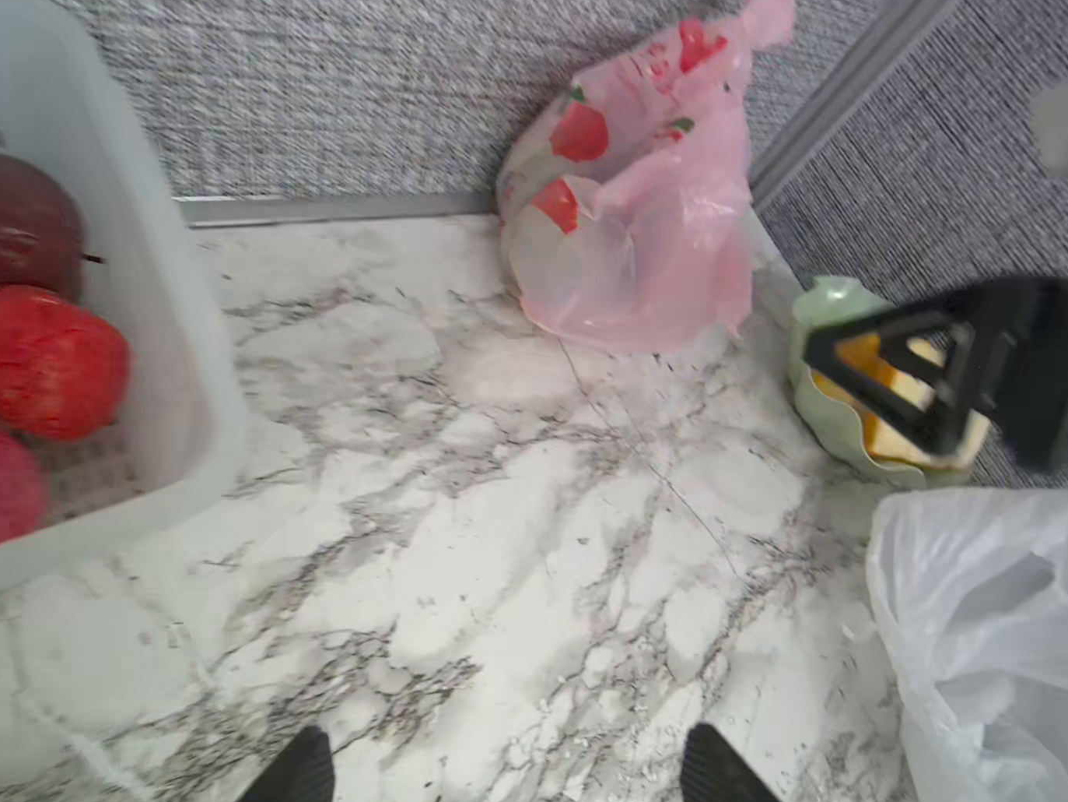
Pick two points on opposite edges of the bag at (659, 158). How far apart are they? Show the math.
True size ≈ 17.9 cm
Edge pixels: (519, 137), (746, 171)
Apparent size = √((746 − 519)² + (171 − 137)²) = 230 px
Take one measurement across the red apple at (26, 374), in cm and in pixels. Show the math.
True size ≈ 5.5 cm
Edge pixels: (6, 423), (60, 298)
Apparent size = √((60 − 6)² + (423 − 298)²) = 136 px
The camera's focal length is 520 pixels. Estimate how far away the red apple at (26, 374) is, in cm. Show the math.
Depth = focal length × true size ÷ apparent size = 520 × 5.5 ÷ 136 = 21.0 cm
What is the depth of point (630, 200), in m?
0.360
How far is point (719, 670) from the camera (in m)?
0.369
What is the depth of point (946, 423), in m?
0.212
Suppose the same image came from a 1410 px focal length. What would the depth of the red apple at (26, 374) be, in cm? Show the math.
Depth = focal length × true size ÷ apparent size = 1410 × 5.5 ÷ 136 = 57.0 cm
